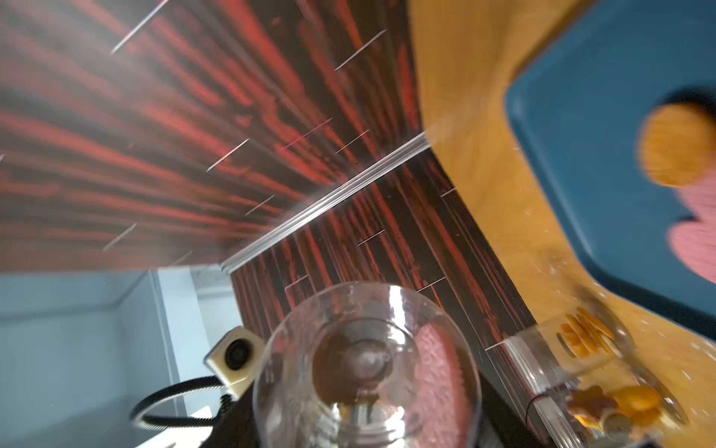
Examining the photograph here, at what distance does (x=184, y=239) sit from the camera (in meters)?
0.748

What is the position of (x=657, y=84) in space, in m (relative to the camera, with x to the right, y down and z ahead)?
(0.163, -0.071, 0.138)

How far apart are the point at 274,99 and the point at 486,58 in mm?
366

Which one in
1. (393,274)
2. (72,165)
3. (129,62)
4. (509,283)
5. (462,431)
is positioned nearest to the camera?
(462,431)

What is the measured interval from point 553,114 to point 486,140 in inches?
6.76

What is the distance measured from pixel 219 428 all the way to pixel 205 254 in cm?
99.4

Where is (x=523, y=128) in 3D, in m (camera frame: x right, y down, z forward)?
(0.173, -0.094, 0.270)

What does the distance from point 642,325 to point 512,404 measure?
612 mm

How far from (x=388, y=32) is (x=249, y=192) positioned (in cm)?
50.2

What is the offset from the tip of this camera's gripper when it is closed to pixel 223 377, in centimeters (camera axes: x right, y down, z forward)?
(-11.1, 6.4, 10.4)

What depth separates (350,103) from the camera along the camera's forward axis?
58.2 cm

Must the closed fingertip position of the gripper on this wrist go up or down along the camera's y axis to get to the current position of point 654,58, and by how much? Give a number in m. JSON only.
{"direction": "up", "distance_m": 0.132}

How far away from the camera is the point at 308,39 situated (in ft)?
1.342

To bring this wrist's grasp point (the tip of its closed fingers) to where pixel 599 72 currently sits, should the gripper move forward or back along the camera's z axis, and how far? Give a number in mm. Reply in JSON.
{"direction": "forward", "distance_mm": 70}

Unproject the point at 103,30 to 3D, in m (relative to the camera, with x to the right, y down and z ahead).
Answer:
(-0.301, -0.208, 0.291)

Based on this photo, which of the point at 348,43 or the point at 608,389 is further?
the point at 348,43

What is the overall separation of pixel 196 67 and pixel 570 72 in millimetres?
449

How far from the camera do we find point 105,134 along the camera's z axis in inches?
15.22

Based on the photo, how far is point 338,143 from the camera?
69.5cm

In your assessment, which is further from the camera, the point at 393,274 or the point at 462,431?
the point at 393,274

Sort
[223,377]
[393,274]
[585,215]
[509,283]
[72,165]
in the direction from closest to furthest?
[223,377] → [585,215] → [72,165] → [509,283] → [393,274]

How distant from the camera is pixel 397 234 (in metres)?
0.888

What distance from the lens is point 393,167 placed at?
919mm

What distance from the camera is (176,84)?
37.3 centimetres

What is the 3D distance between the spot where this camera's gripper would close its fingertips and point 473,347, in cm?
81.0

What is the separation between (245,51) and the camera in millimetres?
378
